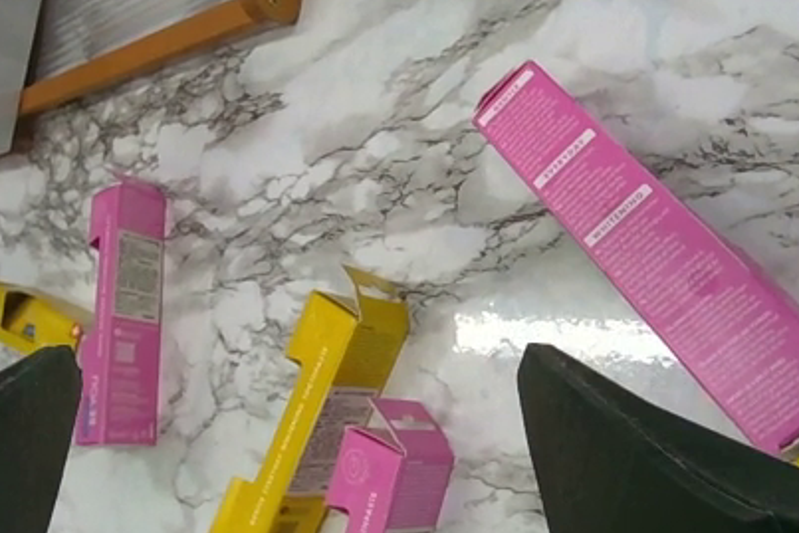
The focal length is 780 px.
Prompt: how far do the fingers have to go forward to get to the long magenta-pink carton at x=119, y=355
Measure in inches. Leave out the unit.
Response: 6.8

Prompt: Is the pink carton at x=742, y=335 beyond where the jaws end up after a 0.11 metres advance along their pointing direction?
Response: no

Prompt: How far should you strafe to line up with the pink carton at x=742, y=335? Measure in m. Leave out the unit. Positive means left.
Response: -0.126

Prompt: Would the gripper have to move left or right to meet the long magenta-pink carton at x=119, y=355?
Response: left

